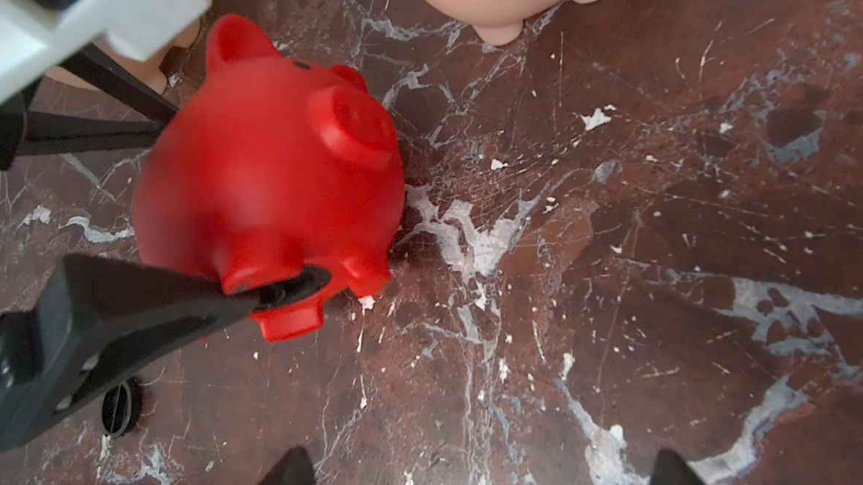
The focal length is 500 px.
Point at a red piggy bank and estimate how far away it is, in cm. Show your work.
Location: (268, 196)
Opposite edges: (163, 132), (390, 244)
Size in pixels = sqrt((390 - 163)^2 + (244 - 132)^2) = 253 px
Physical size: about 9.8 cm
Depth = focal length * physical size / size in pixels = 500 * 9.8 / 253 = 19.4 cm
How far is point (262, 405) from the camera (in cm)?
27.6
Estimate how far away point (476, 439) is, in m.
0.218
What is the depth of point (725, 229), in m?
0.190
